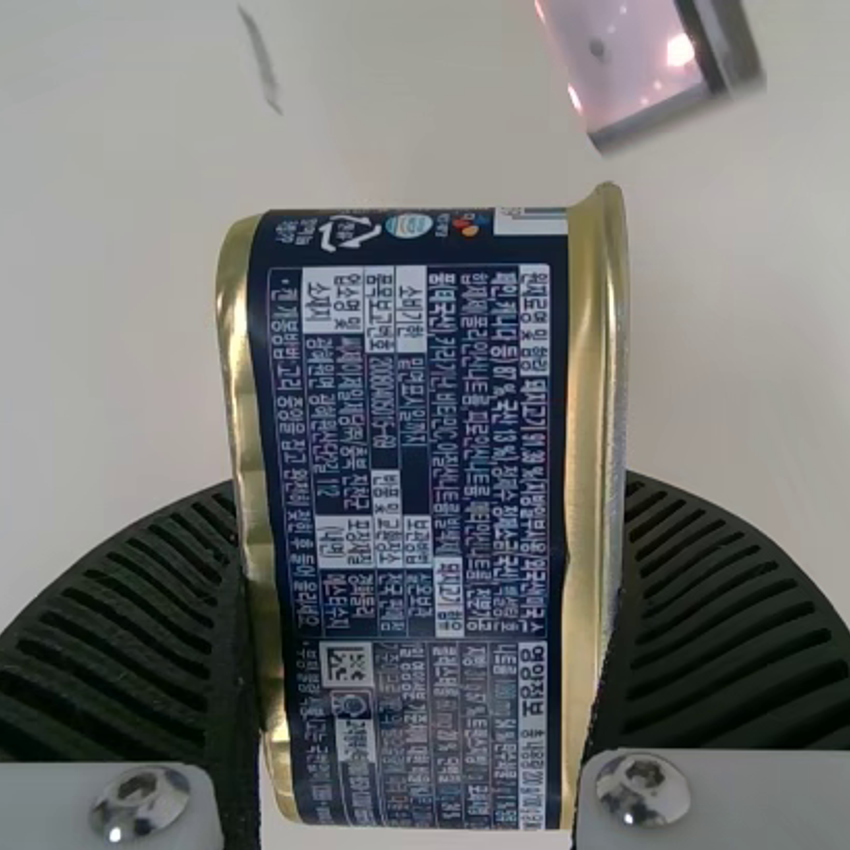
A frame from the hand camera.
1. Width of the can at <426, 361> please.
4.6 cm
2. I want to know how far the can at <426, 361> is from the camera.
9.2 cm
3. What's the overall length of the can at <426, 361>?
7.9 cm
